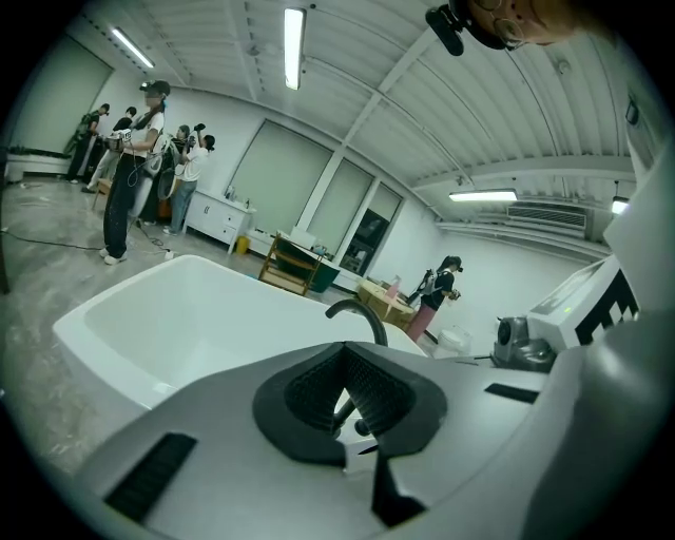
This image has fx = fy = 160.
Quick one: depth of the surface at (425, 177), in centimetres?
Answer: 262.4 cm.
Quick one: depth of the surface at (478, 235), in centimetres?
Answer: 281.1 cm.
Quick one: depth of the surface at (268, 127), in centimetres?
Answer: 228.8 cm.
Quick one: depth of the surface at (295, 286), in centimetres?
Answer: 210.5 cm.
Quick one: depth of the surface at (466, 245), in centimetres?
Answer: 307.9 cm.
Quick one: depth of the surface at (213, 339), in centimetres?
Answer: 69.1 cm.
